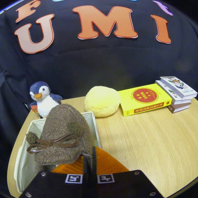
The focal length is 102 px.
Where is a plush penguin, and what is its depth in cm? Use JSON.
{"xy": [42, 99], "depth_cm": 44.0}
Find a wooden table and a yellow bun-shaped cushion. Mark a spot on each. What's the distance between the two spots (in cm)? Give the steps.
Wooden table: at (162, 145), depth ≈ 28.0 cm
Yellow bun-shaped cushion: at (102, 101), depth ≈ 40.8 cm
Difference across the image ≈ 28.9 cm
Depth difference = 40.8 - 28.0 = 12.8 cm
Total distance = √(difference across the image² + depth difference²) = √(28.9² + 12.8²) = 31.6 cm
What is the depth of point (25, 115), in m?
0.787
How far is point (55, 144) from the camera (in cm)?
11.4
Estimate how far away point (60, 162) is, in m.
0.094
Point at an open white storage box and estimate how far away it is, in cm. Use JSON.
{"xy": [25, 164], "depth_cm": 16.6}
